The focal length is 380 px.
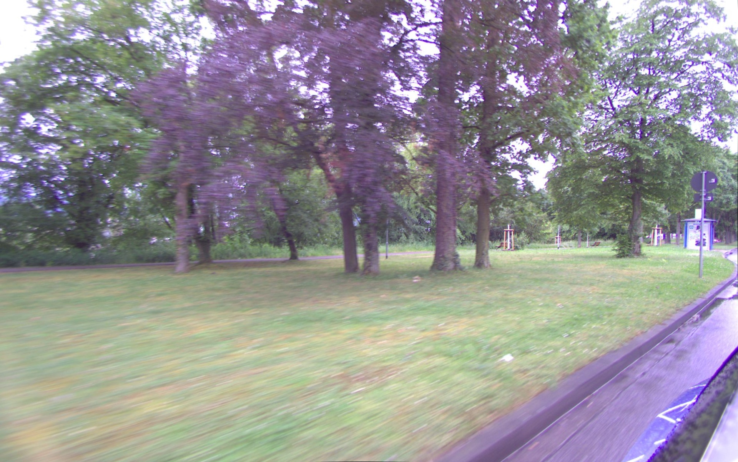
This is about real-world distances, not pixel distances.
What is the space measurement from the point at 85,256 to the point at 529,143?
2051 centimetres

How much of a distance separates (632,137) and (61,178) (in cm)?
3060

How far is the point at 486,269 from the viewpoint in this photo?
12953mm

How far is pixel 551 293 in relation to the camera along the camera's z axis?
7.56 metres

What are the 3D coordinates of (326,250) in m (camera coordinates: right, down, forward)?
(-2.68, 1.63, 27.14)

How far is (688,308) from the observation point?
6706 mm

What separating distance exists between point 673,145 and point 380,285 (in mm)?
15939

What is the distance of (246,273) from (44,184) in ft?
62.6

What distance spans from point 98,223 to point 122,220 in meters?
1.67

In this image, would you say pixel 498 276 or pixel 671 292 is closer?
pixel 671 292

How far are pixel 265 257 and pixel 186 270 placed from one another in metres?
9.97

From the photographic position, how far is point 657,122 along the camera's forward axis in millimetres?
19593

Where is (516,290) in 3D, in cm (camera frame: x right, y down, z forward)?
(312, 126, 782)

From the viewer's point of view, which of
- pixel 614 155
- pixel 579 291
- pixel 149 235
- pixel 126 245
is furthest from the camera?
pixel 149 235

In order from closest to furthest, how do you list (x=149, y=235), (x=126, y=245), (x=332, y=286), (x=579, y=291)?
(x=579, y=291) → (x=332, y=286) → (x=126, y=245) → (x=149, y=235)

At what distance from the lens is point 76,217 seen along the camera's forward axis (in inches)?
893

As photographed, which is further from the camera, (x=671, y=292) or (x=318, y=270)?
(x=318, y=270)

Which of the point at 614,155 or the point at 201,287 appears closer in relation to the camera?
the point at 201,287

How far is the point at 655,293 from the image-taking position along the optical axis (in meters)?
7.71

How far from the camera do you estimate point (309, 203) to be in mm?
20769

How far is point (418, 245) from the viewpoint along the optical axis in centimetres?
3335

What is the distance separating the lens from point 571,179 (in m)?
23.1

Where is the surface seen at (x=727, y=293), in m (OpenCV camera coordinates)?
(8.43, 1.50, 8.85)
